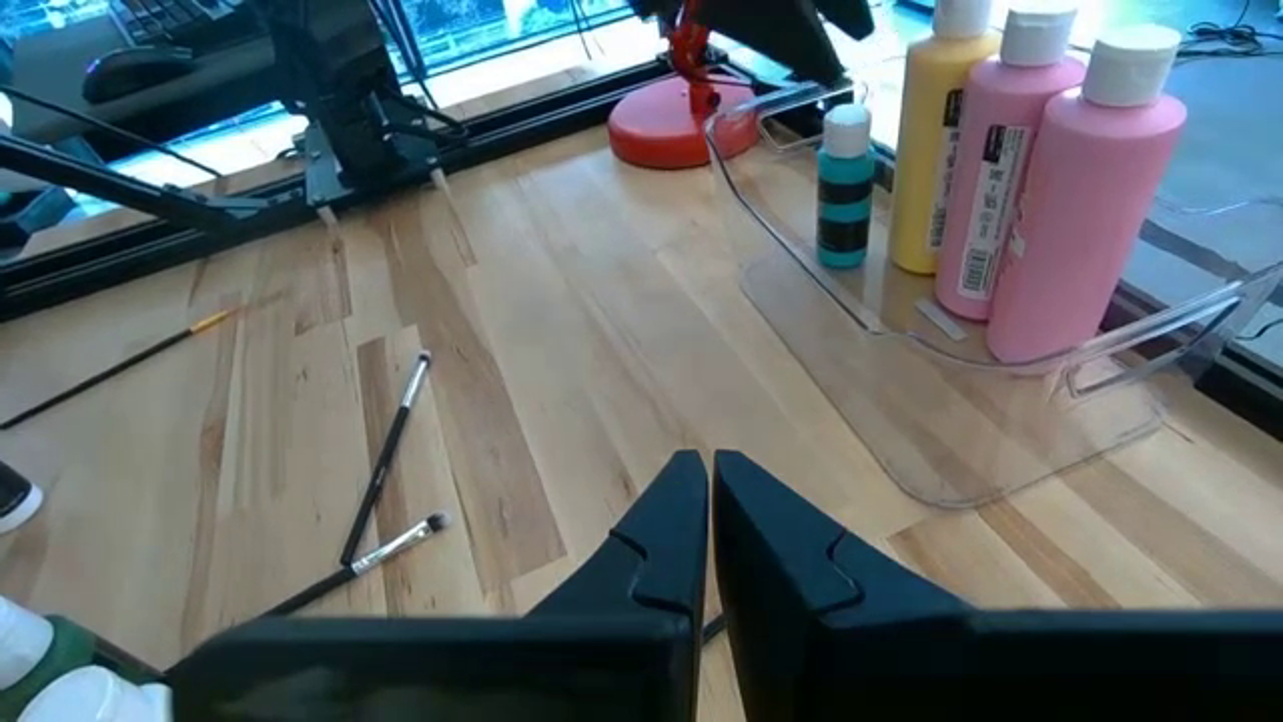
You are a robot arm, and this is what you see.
[request] Does the small teal bottle at (844, 209) miss out on being the less distant of it and the white cap at (1133, 53) from the lens? Answer in JSON.
[reply] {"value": "yes"}
[request] If I'm looking into the lens and want the white cap at (1133, 53) moved next to the small teal bottle at (844, 209), do I move it to my left or right? Answer in JSON.
[reply] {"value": "right"}
[request] Suppose the image is cut in two down the middle and only the left piece is saved. Is the yellow bottle at (959, 43) in the saved piece? Answer in JSON.
[reply] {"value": "no"}
[request] Sweeping upward from the bottom border of the picture, would the small teal bottle at (844, 209) be reached before the yellow bottle at (959, 43)? Answer in JSON.
[reply] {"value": "yes"}
[request] Viewing this photo upside down, on which side of the white cap at (1133, 53) does the small teal bottle at (844, 209) appear: left or right? Answer in JSON.
[reply] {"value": "right"}
[request] Poking the yellow bottle at (959, 43) so it moves away from the image's vertical centre line: left or right side? Answer in JSON.
[reply] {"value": "left"}
